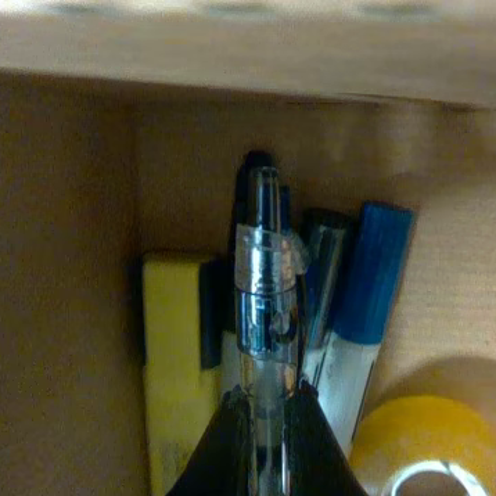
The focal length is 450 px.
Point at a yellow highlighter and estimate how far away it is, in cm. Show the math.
Pixel: (184, 291)
Edge pixels: (144, 375), (218, 375)
Span in the image = 218 - 144 = 74 px
Real span: about 2.2 cm
Distance = focal length * real span / span in the image = 450 * 2.2 / 74 = 13.4 cm
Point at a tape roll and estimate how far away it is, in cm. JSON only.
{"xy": [421, 435], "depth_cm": 13.7}
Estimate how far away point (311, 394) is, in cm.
8.8
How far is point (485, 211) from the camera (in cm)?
12.9
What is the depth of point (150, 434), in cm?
14.3
